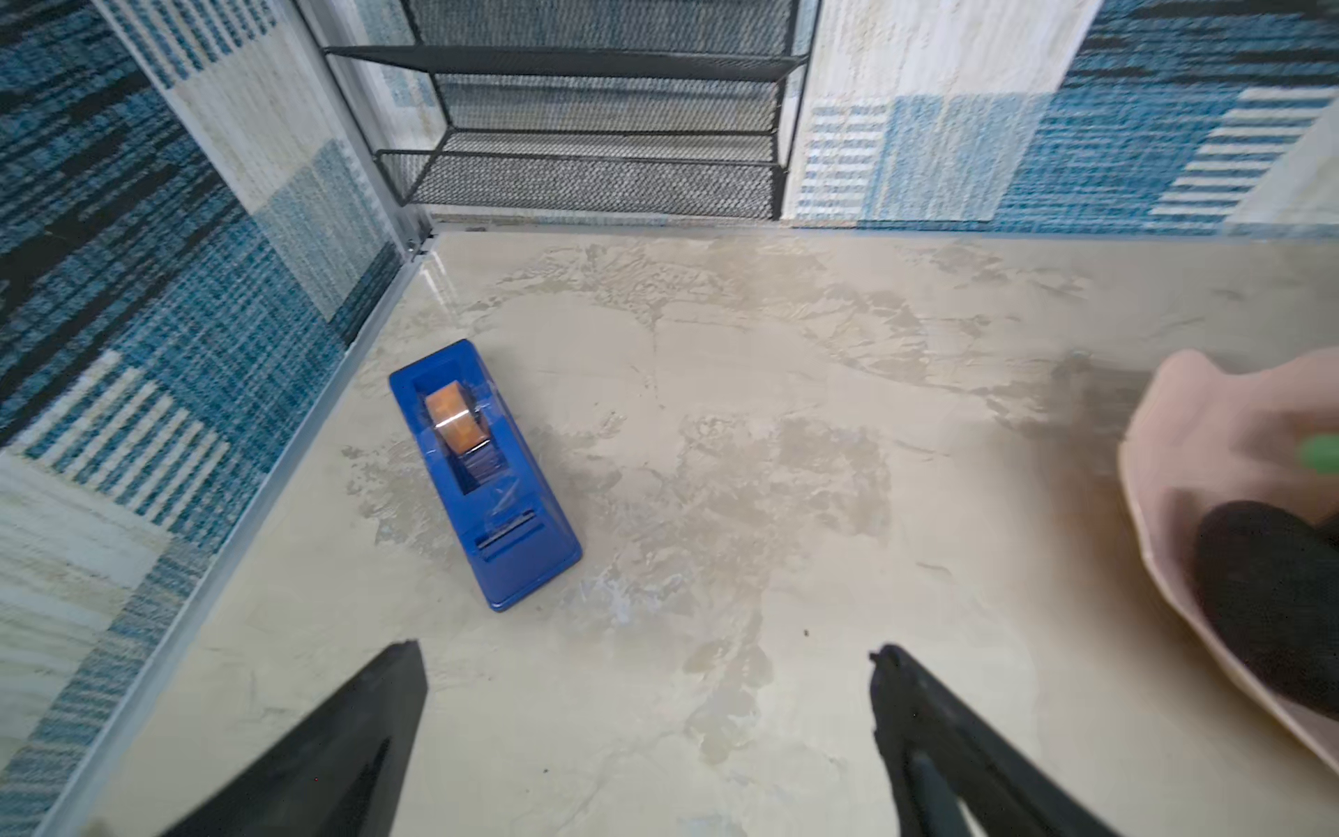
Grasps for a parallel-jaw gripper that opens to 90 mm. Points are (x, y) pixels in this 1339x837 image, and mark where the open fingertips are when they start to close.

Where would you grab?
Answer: [[418, 488], [531, 425]]

